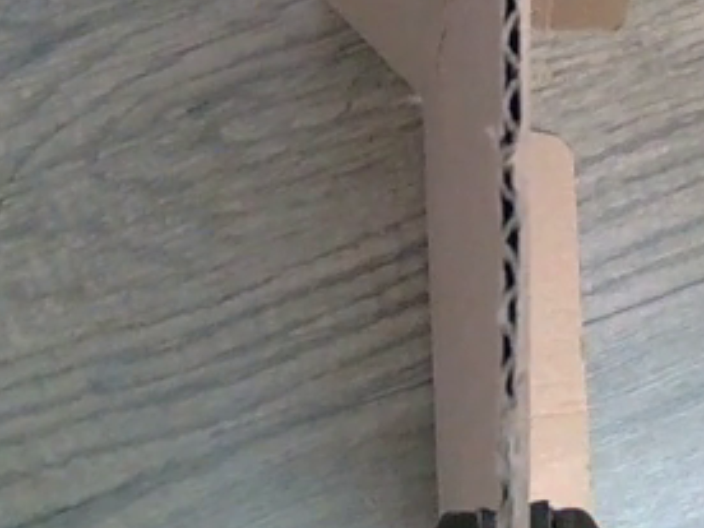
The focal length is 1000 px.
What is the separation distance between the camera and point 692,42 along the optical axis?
37.6 centimetres

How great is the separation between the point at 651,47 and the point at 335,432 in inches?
7.45

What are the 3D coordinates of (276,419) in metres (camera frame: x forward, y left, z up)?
(0.366, 0.025, -0.055)

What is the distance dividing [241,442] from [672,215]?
181mm

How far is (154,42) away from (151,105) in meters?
0.023

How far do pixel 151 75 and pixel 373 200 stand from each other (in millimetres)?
90

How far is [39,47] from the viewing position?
36.4 centimetres

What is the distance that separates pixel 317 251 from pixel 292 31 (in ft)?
0.264

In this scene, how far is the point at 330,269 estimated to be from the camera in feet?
1.207

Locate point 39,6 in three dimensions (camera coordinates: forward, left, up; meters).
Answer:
(0.364, 0.108, 0.091)

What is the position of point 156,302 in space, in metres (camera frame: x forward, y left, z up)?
(0.365, 0.067, -0.013)

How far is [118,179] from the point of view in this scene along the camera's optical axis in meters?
0.365

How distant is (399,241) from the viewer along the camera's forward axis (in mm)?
369

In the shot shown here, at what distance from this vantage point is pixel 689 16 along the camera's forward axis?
37.7cm

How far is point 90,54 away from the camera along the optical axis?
0.365 metres

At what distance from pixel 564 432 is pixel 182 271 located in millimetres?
149

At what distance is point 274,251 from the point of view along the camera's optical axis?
367mm

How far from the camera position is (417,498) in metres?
0.368
